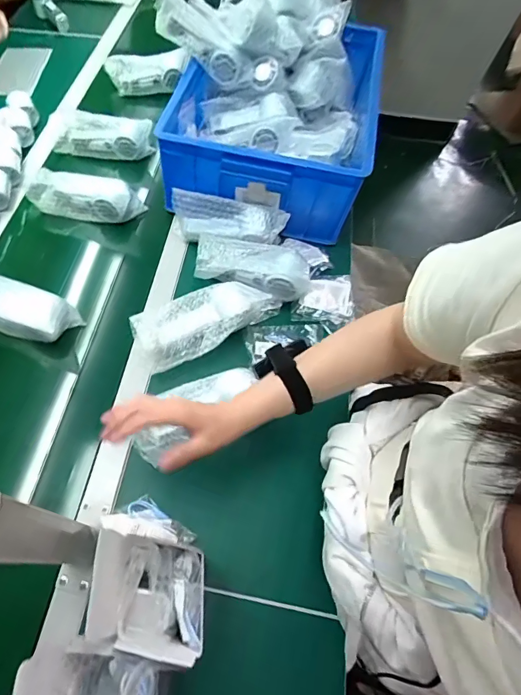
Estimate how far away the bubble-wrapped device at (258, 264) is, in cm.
65.7
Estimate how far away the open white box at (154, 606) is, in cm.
32.2
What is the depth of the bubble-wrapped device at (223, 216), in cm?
70.3
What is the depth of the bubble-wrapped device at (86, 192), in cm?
75.5
